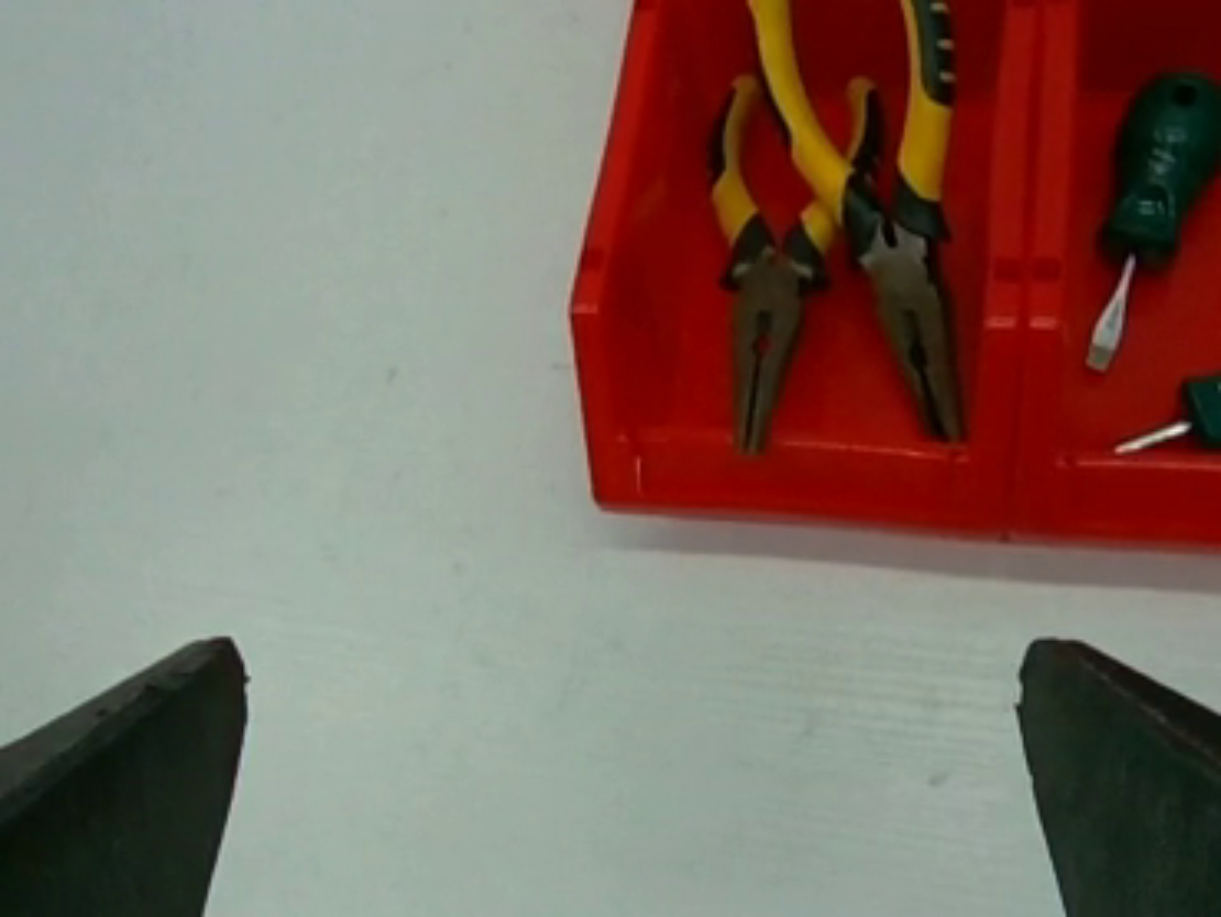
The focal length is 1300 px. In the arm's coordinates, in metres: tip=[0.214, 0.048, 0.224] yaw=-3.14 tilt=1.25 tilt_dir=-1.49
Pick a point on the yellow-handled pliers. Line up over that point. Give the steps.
Yellow-handled pliers: pixel (770, 272)
Where the gripper would land: (817, 877)
Gap right in the picture ≈ 0.000 m
Gap up in the picture ≈ 0.171 m
Picture right, in the arm's axes = (cos(yaw), sin(yaw)) = (cos(-3.14), sin(-3.14)) = (-1.000, -0.002)
Picture up, in the arm's axes = (-sin(yaw), cos(yaw)) = (0.002, -1.000)
Move = gap right × picture right + gap up × picture up = 0.000 × (-1.000, -0.002) + 0.171 × (0.002, -1.000) = (0.000, -0.171) m
Target = tip + move = (0.214, 0.048) + (0.000, -0.171) = (0.214, -0.123) m
Length of the move = √(0.000² + (-0.171)²) = 0.171 m
Lined up before moving (within 0.02 m)? 0.171 ≥ 0.02, so no
